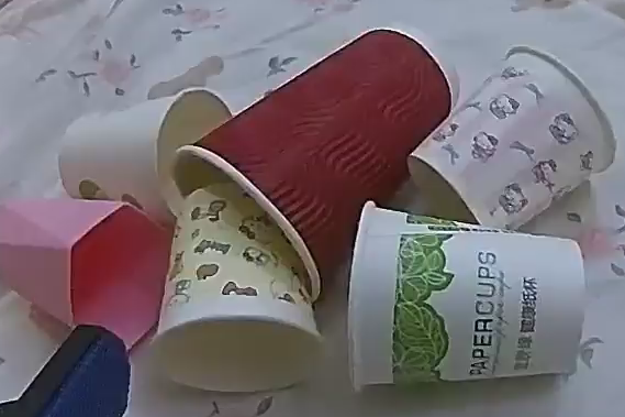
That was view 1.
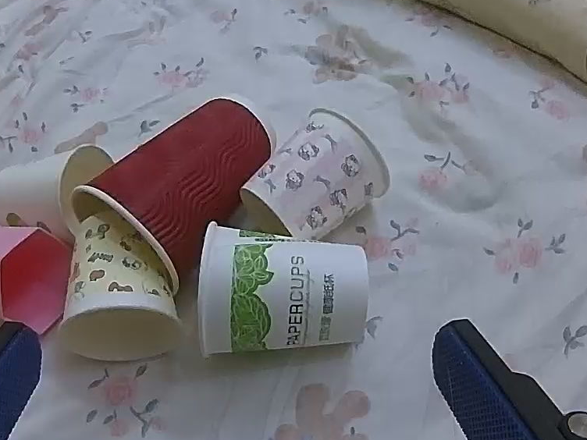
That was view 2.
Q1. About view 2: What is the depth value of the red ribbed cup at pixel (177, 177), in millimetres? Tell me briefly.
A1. Its depth is about 282 mm.

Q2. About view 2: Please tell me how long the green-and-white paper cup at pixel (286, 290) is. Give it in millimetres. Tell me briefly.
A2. Roughly 83 mm.

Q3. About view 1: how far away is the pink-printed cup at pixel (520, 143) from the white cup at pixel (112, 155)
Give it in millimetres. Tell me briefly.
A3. ~191 mm

